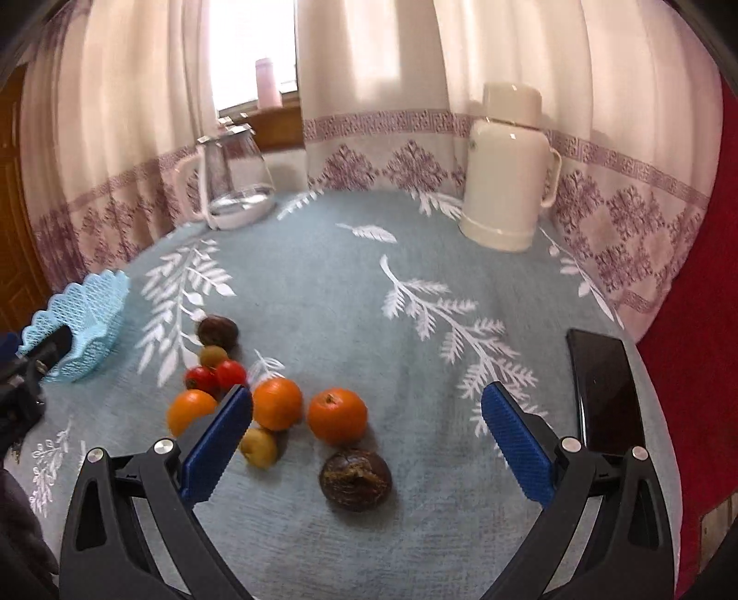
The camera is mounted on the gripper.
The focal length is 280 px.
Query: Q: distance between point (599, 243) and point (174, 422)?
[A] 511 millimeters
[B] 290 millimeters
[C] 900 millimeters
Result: C
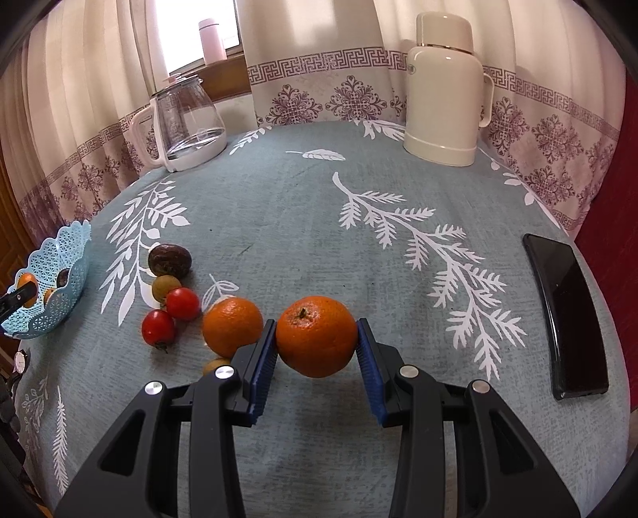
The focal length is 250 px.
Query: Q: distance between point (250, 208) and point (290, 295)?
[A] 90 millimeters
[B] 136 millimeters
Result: B
